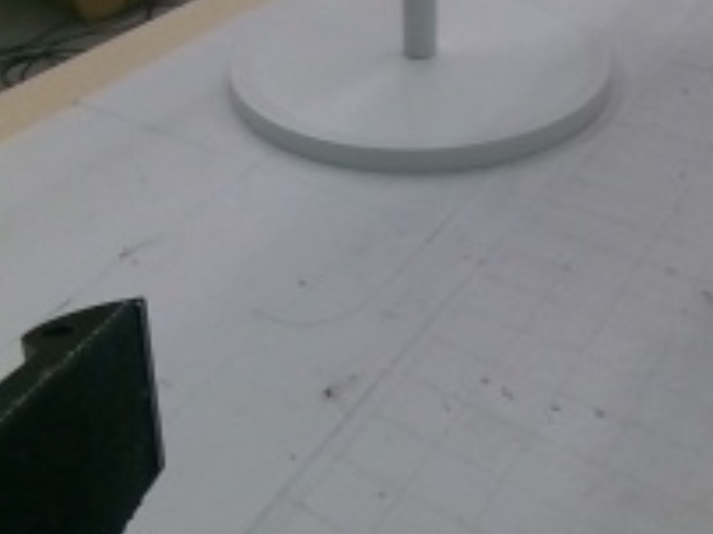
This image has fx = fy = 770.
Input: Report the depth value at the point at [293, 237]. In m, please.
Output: 0.327 meters
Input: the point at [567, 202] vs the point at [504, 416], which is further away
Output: The point at [567, 202]
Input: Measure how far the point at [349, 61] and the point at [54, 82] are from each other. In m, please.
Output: 0.173 meters
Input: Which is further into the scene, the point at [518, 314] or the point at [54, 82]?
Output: The point at [54, 82]
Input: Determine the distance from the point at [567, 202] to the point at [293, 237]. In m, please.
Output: 0.121 meters
